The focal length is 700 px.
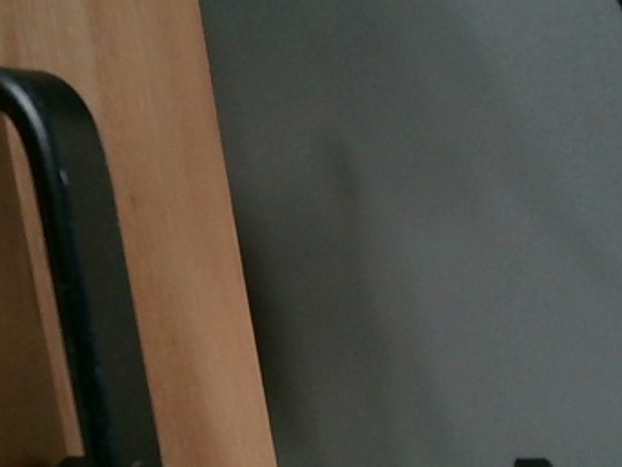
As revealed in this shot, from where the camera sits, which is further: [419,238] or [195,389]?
[419,238]

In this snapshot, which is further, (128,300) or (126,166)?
(126,166)

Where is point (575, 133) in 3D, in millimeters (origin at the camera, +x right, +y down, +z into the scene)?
(130, -49, 339)

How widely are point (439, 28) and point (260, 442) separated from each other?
23.2cm

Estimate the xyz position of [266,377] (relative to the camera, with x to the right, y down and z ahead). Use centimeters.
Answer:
(-2.7, 8.8, 43.1)

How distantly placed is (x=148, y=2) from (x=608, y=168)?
23.1cm

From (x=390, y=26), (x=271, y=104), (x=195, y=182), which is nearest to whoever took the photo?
(x=195, y=182)

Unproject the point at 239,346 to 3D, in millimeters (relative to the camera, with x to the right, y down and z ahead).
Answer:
(-23, 37, 231)

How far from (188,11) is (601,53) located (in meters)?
0.203

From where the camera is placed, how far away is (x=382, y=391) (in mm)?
400

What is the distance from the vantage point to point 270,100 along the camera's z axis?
0.404 m

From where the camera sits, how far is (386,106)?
0.376 metres

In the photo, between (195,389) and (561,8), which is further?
(561,8)

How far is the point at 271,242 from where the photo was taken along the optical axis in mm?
417

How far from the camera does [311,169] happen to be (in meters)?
0.399

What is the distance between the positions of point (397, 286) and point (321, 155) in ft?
0.279

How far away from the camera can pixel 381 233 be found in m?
0.388

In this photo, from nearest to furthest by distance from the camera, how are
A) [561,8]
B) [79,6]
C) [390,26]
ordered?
1. [79,6]
2. [561,8]
3. [390,26]

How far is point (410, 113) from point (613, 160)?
0.346 feet

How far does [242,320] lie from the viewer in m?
0.235

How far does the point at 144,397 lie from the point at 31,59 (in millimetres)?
89

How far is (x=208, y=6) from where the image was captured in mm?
412

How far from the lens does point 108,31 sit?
0.644 ft
